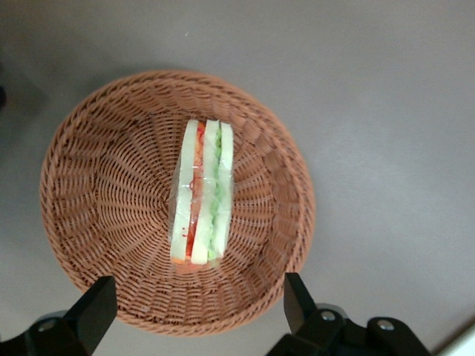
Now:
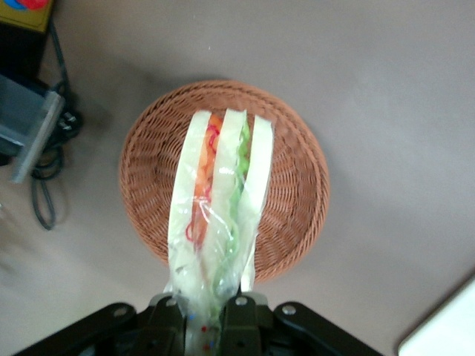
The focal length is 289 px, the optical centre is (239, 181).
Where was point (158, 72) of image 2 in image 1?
[117, 53]
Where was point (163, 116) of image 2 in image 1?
[114, 108]
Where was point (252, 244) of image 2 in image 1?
moved
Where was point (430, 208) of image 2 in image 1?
[418, 261]
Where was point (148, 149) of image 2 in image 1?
[88, 148]
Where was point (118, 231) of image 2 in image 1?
[32, 249]
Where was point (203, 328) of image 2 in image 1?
moved
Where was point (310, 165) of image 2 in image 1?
[294, 196]
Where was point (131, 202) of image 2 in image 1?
[52, 215]
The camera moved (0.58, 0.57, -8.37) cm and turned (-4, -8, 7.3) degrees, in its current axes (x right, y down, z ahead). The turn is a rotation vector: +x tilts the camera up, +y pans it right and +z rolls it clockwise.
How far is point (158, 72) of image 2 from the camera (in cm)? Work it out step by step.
In image 1: (117, 53)
Lens distortion: small
With the camera's turn undone = (117, 53) rotated by (4, 8, -7.3) degrees = (143, 49)
Parallax in y = 49 - 72 = -23 px
Pixels from centre = 49 - 181 = -132 px
Depth = (focal length · move down - pixels from centre · move ahead) / parallax = (289 · 0.57 - (-132) · (-8.37)) / (-23) = (164.73 - 1104.84) / (-23) = -940.11 / (-23) = 40.9 cm
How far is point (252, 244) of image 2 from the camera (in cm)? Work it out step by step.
In image 1: it moved, so can't triangulate
Estimated depth ≈ 13.7 cm
